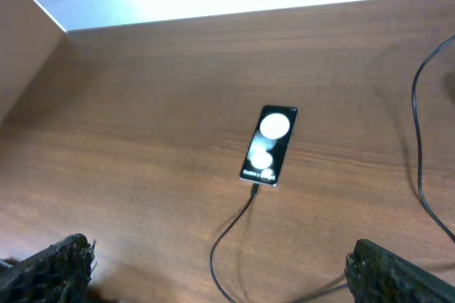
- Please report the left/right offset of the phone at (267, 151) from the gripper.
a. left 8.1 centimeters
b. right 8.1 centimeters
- b. right 8.1 centimeters
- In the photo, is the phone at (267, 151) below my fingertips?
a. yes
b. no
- b. no
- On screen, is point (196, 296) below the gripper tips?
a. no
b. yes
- b. yes
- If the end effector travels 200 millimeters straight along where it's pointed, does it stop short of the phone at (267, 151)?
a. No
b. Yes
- b. Yes
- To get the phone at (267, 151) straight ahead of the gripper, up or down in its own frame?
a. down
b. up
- a. down
